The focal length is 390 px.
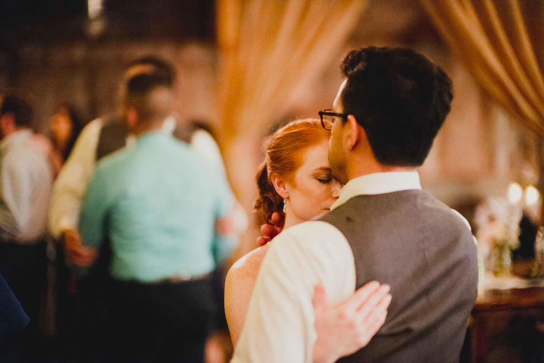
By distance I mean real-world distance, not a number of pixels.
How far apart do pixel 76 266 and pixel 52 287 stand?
142 cm

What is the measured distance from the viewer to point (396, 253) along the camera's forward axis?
90 cm

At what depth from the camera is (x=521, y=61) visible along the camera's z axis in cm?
157

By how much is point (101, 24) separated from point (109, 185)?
3.15 meters

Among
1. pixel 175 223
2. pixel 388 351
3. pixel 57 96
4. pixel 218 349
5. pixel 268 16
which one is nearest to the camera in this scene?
pixel 388 351

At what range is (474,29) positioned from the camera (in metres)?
1.71

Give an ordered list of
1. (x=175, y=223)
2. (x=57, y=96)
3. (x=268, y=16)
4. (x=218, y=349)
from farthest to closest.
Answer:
(x=57, y=96) → (x=218, y=349) → (x=268, y=16) → (x=175, y=223)

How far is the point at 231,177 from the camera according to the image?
369 centimetres

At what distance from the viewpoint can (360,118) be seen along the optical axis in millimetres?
947

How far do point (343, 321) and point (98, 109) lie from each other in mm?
4473

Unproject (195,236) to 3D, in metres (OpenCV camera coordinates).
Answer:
(-0.45, 0.32, 2.31)

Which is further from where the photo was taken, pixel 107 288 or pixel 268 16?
pixel 268 16

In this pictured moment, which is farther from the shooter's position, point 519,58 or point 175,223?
point 175,223

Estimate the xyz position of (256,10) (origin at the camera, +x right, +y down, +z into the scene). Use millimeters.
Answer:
(-117, -1295, 2996)

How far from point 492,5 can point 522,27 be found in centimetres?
16

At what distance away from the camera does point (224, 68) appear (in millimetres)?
3479

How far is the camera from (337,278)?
87 centimetres

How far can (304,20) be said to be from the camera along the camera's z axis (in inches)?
119

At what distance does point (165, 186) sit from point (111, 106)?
2857 mm

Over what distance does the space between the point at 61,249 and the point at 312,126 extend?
2793 mm

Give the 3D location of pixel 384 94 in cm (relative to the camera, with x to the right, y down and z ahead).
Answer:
(26, -20, 90)

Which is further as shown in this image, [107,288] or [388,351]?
[107,288]

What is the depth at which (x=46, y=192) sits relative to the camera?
9.46 feet
